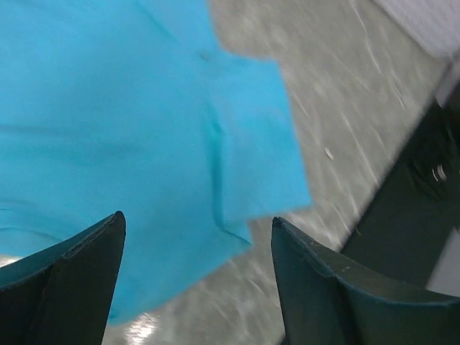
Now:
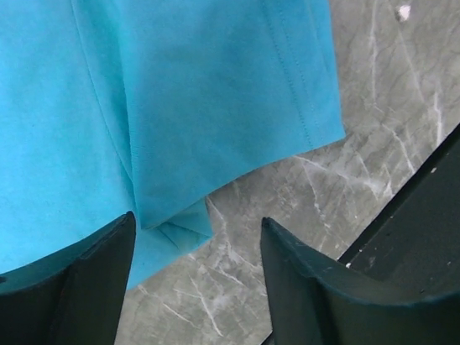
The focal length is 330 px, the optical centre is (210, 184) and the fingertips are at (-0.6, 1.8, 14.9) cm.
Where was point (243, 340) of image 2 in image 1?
[263, 344]
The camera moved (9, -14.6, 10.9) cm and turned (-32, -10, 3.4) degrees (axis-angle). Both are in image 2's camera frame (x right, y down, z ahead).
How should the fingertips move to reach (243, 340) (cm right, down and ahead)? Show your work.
Match in image 1: (263, 344)
Lens distortion: small
Corrected for the turn = (263, 344) rotated by (32, 10, -3.4) degrees = (321, 146)
Shift in y = 146 - 340 = -194 px
Pixels from centre = 146 - 184 = -38 px
Depth = (focal length × move down - pixels from centre × move ahead) / shift = (330 × (-14.6) - (-38) × 10.9) / (-194) = (-4818 - (-414.2)) / (-194) = -4403.8 / (-194) = 22.7 cm
Right of the camera = (x - centre x) × depth / focal length = (243 - 210) × 22.7 / 330 = 2.3 cm
Down from the camera = (y - centre y) × depth / focal length = (340 - 184) × 22.7 / 330 = 10.7 cm
From the fingertips = (right, down, depth) - fingertips = (2.3, 10.7, 22.7) - (-0.6, 1.8, 14.9) = (2.9, 8.9, 7.8) cm
Would closing now pinch that exact spot? no
